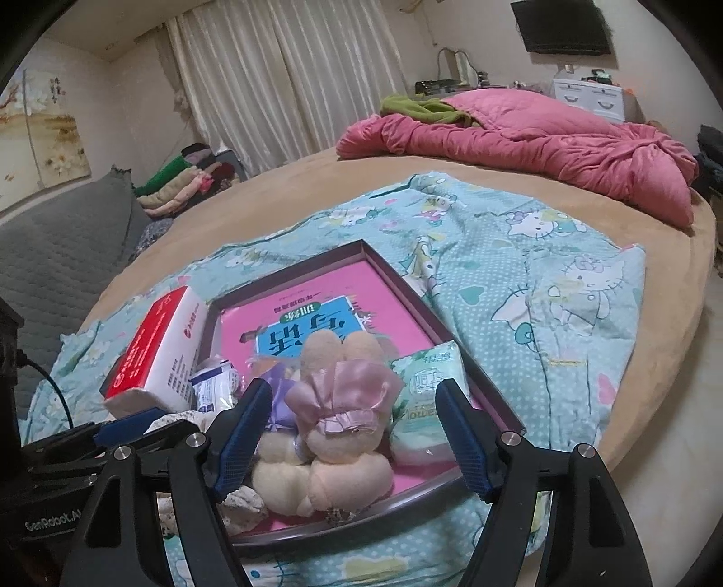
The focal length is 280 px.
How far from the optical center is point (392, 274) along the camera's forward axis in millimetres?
294

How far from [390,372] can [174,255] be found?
2.853ft

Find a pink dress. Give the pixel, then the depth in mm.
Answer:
(344, 406), 135 mm

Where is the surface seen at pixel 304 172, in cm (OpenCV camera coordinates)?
(-22.9, -60.1, 111.1)

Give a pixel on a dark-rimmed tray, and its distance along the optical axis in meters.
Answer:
[361, 246], 0.366 meters

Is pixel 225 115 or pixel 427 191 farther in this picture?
pixel 225 115

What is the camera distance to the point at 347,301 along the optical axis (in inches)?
12.39

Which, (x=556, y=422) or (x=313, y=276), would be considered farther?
(x=313, y=276)

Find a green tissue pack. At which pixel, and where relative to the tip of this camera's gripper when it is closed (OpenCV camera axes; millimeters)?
(425,397), offset (39, 15, 24)

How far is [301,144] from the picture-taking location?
2439 mm

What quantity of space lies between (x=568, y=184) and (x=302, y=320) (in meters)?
0.587

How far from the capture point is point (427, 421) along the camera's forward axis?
0.476 feet

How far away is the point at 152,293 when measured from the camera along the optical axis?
1.829ft

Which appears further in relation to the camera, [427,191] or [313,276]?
[427,191]

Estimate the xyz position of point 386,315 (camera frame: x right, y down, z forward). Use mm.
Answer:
(30, 7, 281)

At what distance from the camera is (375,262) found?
338 millimetres

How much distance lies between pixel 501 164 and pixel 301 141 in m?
2.481

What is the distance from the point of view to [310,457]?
0.147 metres

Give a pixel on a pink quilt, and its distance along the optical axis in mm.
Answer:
[519, 140], 489 mm

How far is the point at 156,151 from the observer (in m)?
1.878

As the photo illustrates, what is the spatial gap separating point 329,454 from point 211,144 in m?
2.938
